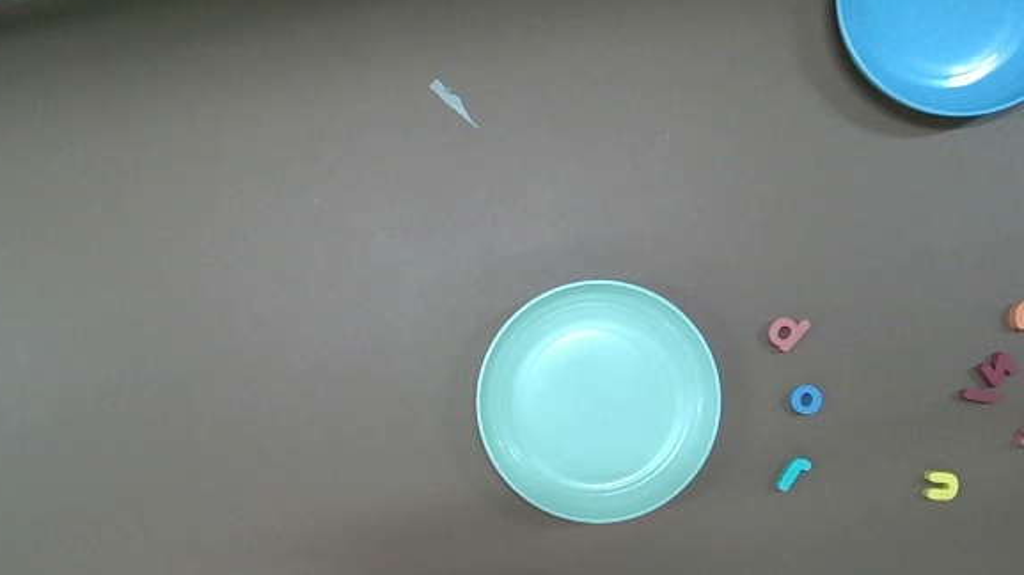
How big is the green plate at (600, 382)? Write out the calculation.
True span ≈ 19.9 cm
Edges: (598, 281), (598, 522)
Apparent span = 522 − 281 = 241 px
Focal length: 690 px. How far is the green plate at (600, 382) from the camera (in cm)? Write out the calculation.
Distance = focal length × true span / apparent span = 690 × 19.9 / 241 = 57.0 cm
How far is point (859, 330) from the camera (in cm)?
57.1
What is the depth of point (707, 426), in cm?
55.7
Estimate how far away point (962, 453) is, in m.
0.57
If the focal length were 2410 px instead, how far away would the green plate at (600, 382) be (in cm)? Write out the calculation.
Distance = focal length × true span / apparent span = 2410 × 19.9 / 241 = 199.0 cm
